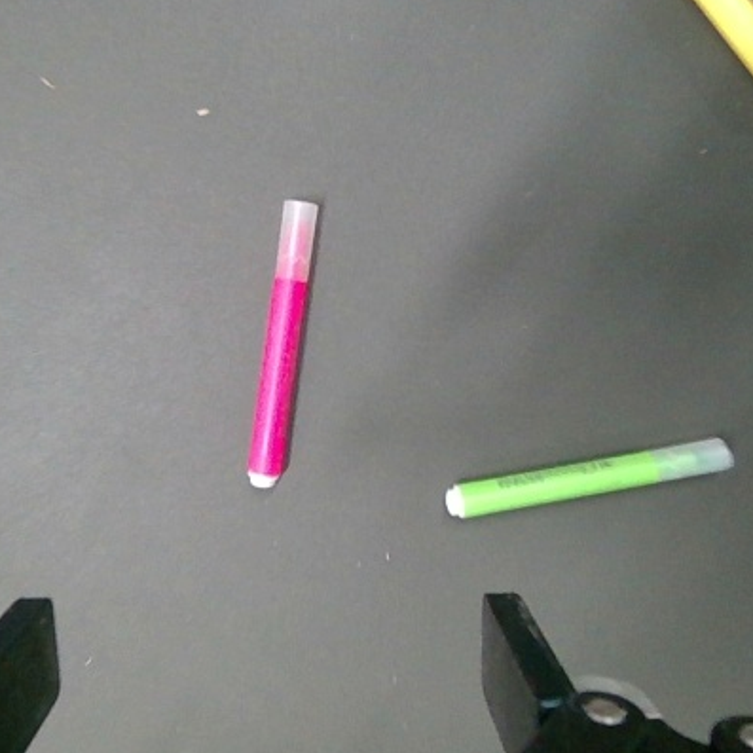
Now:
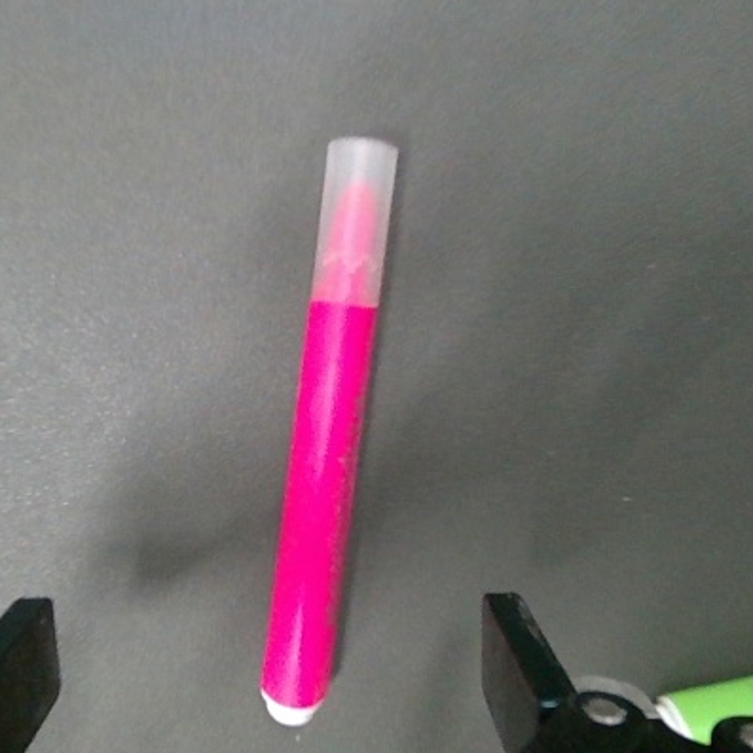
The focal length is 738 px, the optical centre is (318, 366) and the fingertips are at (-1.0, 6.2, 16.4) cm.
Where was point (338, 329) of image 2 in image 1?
[287, 292]
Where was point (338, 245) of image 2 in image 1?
[287, 251]
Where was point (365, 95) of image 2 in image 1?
[304, 177]
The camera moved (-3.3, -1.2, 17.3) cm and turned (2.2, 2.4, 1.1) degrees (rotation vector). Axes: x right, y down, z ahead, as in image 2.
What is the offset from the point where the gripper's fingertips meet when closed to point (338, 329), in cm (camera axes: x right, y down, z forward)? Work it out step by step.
In image 1: (287, 292)
Lens distortion: small
With the camera's turn undone = (287, 292) rotated by (-2.2, -2.4, -1.1) degrees = (255, 321)
Shift in x = 255 - 338 = -83 px
Pixels from centre = 255 - 318 = -63 px
Depth = (focal length · move right - pixels from centre · move ahead) / shift = (738 · (-3.3) - (-63) · 17.3) / (-83) = (-2435.4 - (-1089.9)) / (-83) = -1345.5 / (-83) = 16.2 cm
Right of the camera = (x - centre x) · depth / focal length = (338 - 318) · 16.2 / 738 = 0.4 cm
Down from the camera = (y - centre y) · depth / focal length = (329 - 366) · 16.2 / 738 = -0.8 cm
Offset = (right, down, depth) - fingertips = (0.4, -0.8, 16.2) - (-1.0, 6.2, 16.4) = (1.4, -7.0, -0.2) cm
Between the fingers? no
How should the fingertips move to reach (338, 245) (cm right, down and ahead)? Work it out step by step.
In image 1: (287, 251)
Lens distortion: small
With the camera's turn undone = (287, 251) rotated by (-2.2, -2.4, -1.1) degrees = (254, 281)
Shift in x = 254 - 338 = -84 px
Pixels from centre = 254 - 318 = -64 px
Depth = (focal length · move right - pixels from centre · move ahead) / shift = (738 · (-3.3) - (-64) · 17.3) / (-84) = (-2435.4 - (-1107.2)) / (-84) = -1328.2 / (-84) = 15.8 cm
Right of the camera = (x - centre x) · depth / focal length = (338 - 318) · 15.8 / 738 = 0.4 cm
Down from the camera = (y - centre y) · depth / focal length = (245 - 366) · 15.8 / 738 = -2.6 cm
Offset = (right, down, depth) - fingertips = (0.4, -2.6, 15.8) - (-1.0, 6.2, 16.4) = (1.4, -8.8, -0.6) cm
Between the fingers? no
